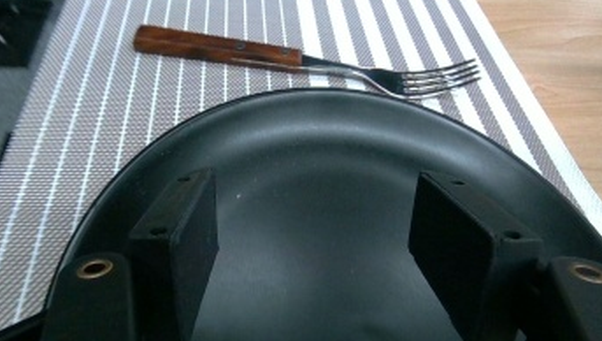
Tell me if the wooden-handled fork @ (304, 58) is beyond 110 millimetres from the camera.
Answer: yes
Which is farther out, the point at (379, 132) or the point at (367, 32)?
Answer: point at (367, 32)
